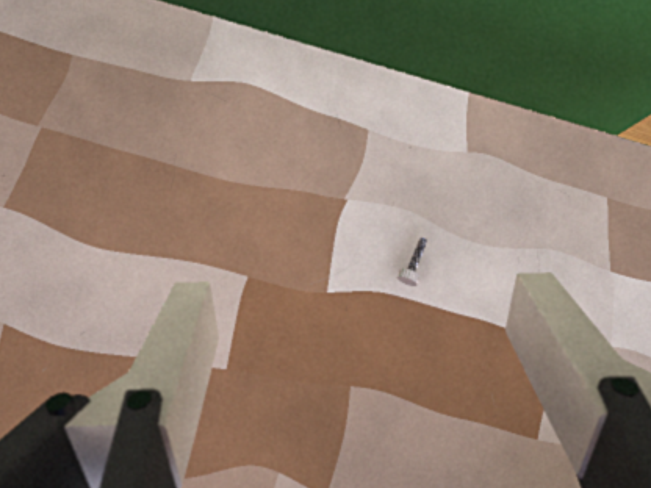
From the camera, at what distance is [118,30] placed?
237 mm

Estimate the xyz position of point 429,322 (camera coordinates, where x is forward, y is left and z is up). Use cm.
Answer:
(23.1, -4.7, -3.6)

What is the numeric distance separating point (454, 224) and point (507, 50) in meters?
0.466

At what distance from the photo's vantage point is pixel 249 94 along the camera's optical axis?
0.242m

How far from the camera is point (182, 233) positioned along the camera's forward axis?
0.219m

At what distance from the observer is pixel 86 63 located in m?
0.230

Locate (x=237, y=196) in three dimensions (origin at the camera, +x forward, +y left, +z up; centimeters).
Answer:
(22.8, 4.0, 2.1)

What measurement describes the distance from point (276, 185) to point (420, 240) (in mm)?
70

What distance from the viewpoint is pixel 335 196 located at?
23.8cm

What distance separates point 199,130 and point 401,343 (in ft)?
0.432

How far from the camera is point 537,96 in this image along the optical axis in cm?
69.3

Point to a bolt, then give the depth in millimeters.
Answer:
(410, 271), 225 millimeters

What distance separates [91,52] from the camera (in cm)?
23.2

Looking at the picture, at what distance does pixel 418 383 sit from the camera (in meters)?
0.222

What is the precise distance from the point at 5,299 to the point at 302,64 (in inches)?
6.55
